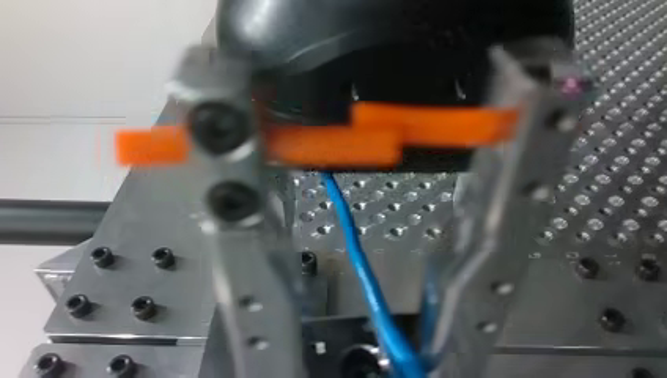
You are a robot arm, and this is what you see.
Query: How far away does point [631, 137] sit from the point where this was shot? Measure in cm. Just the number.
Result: 33.1
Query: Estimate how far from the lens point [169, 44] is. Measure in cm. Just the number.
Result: 138.5
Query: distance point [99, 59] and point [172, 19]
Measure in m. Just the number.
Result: 0.273
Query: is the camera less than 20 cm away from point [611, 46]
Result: No.
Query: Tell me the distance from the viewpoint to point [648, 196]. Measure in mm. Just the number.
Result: 285
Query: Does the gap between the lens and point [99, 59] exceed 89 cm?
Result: Yes.
